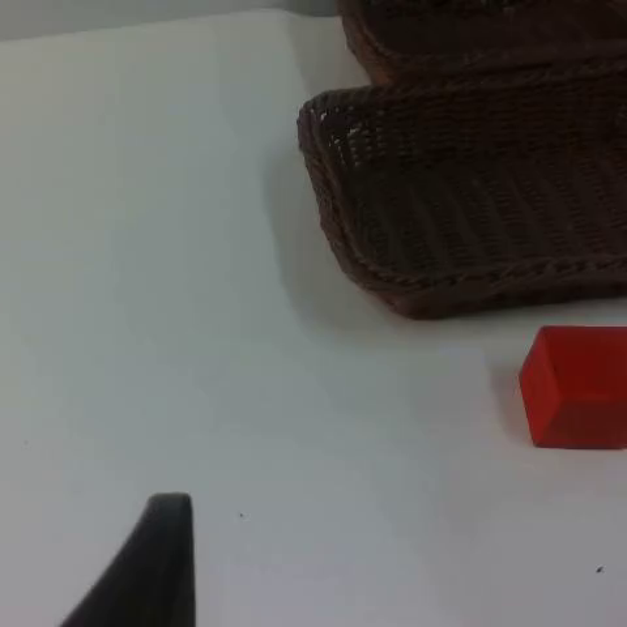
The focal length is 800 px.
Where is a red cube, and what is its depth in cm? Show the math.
Position in the image: (575, 388)
Edges: (572, 327), (572, 448)
Size in pixels = 448 - 327 = 121 px
True size ≈ 6.6 cm
Depth = focal length · true size / size in pixels = 800 · 6.6 / 121 = 43.6 cm
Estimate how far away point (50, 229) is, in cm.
57.2
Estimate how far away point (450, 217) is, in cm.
54.4
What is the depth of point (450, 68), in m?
0.560
